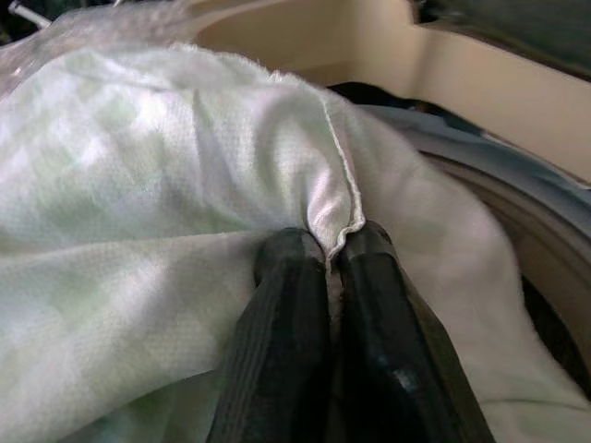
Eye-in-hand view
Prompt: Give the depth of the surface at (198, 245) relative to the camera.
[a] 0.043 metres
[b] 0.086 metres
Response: [b] 0.086 metres

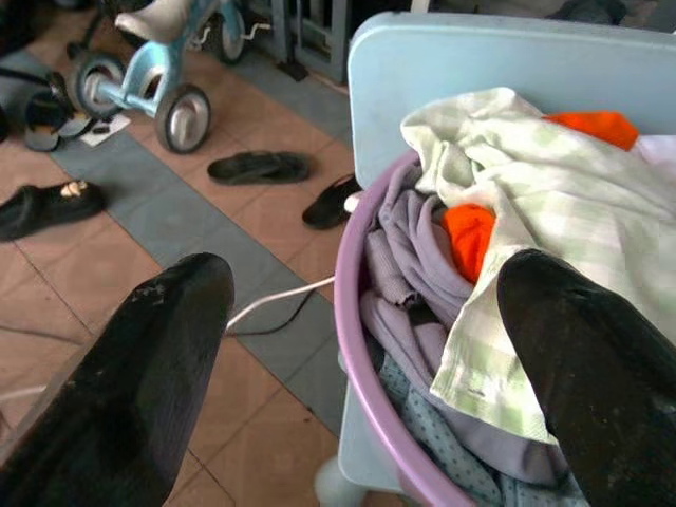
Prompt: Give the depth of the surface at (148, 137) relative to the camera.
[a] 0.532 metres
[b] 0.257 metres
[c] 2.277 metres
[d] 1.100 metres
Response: [d] 1.100 metres

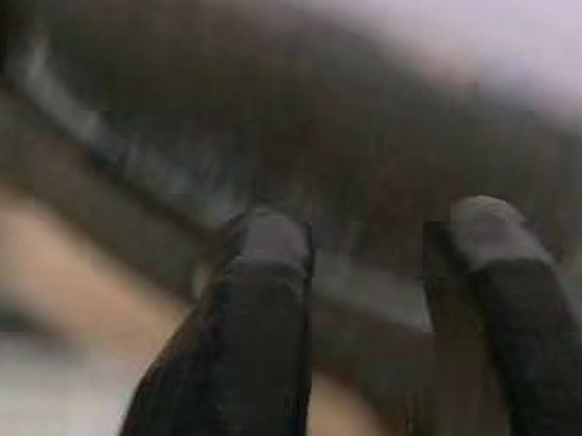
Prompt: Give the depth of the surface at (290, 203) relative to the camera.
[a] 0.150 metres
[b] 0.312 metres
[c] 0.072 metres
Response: [b] 0.312 metres

